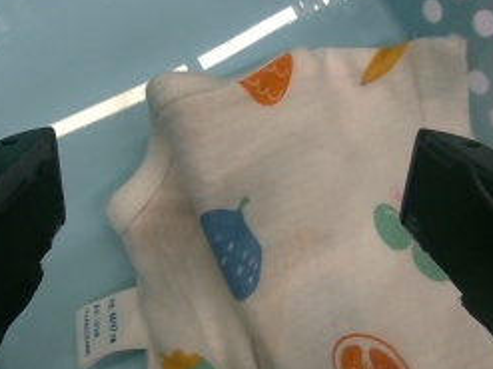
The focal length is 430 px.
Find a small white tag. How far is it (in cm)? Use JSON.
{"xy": [110, 330], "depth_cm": 14.2}
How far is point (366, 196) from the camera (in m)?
0.149
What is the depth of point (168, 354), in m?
0.135
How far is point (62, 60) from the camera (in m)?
0.170
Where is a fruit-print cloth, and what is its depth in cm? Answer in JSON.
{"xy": [304, 312], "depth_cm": 13.7}
